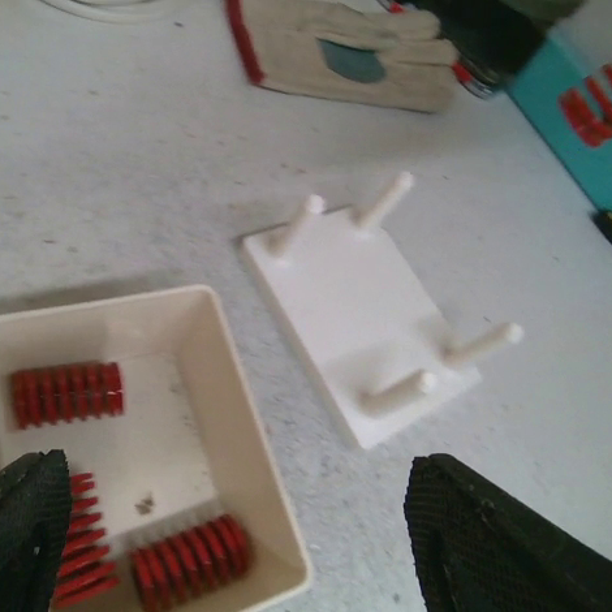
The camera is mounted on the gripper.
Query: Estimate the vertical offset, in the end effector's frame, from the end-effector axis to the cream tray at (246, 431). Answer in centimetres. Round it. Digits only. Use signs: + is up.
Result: -9
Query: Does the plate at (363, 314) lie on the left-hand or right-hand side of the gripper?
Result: right
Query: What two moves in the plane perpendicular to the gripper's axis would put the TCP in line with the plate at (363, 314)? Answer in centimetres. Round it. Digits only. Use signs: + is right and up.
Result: 8, -9
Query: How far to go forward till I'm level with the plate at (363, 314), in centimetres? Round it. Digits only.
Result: 25
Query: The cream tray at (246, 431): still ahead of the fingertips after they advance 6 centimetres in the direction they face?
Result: yes
